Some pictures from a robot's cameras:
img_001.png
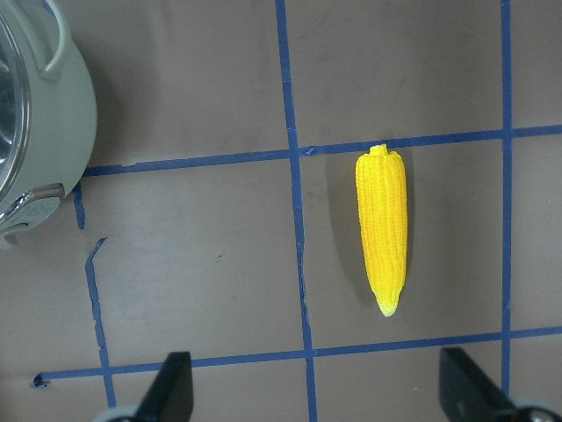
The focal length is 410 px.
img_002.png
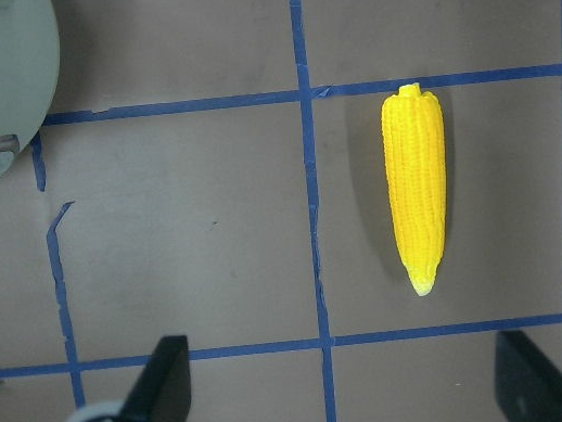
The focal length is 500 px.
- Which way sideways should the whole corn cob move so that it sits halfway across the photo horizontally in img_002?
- Left
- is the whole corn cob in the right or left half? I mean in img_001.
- Right
